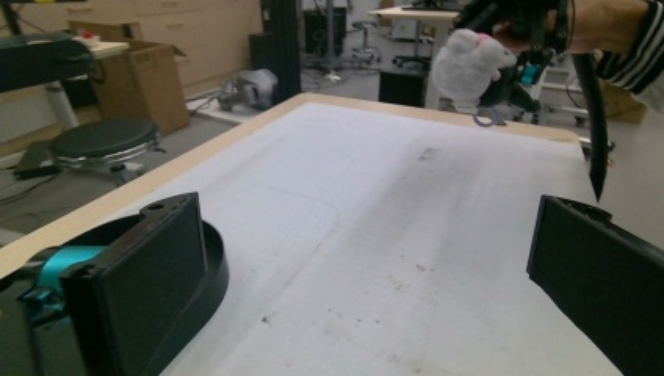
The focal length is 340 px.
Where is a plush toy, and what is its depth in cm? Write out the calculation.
Position in the image: (473, 69)
Opposite edges: (482, 35), (486, 106)
Apparent size = √((486 − 482)² + (106 − 35)²) = 71 px
True size ≈ 6.0 cm
Depth = focal length × true size ÷ apparent size = 340 × 6.0 ÷ 71 = 28.7 cm
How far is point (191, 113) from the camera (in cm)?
256.8
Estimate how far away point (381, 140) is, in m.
0.561
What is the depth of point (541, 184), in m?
0.440
